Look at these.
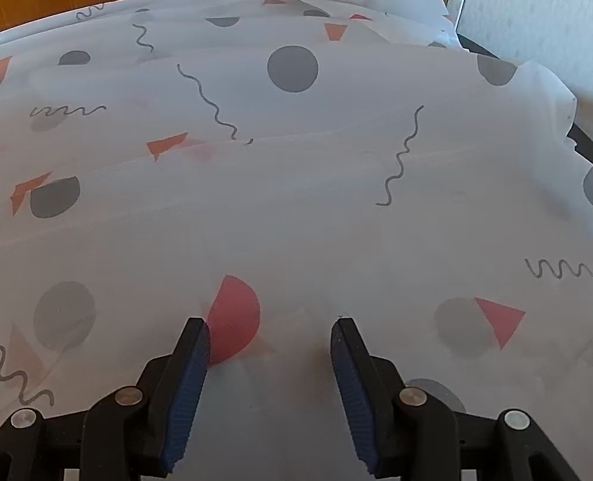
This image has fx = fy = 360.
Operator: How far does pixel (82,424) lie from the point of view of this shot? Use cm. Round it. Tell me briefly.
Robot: About 7 cm from the camera.
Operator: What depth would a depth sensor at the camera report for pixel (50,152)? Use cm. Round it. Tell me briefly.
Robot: I'd estimate 18 cm.
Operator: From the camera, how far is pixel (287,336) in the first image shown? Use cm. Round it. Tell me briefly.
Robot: The depth is 13 cm.
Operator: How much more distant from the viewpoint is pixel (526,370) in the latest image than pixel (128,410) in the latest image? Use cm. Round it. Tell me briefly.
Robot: 6 cm more distance.
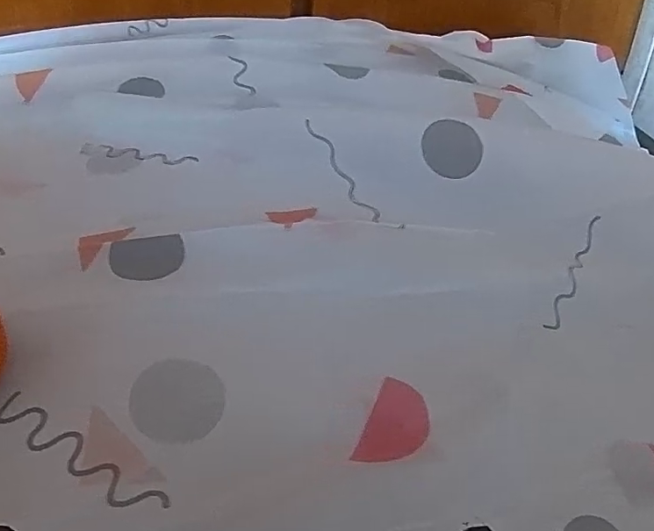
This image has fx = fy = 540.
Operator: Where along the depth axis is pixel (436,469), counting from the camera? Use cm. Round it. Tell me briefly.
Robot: I'd say 15 cm.
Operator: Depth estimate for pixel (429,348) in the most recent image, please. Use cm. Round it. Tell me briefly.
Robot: About 19 cm from the camera.
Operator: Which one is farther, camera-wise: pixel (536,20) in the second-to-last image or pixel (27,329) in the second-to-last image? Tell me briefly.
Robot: Pixel (536,20) in the second-to-last image lies farther out.
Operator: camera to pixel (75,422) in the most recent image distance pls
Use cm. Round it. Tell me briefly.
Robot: Estimated at 15 cm.
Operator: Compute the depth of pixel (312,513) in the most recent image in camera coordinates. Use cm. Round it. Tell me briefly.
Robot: Around 13 cm.
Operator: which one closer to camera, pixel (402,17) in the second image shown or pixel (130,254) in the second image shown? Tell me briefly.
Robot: Pixel (130,254) in the second image shown is in front.
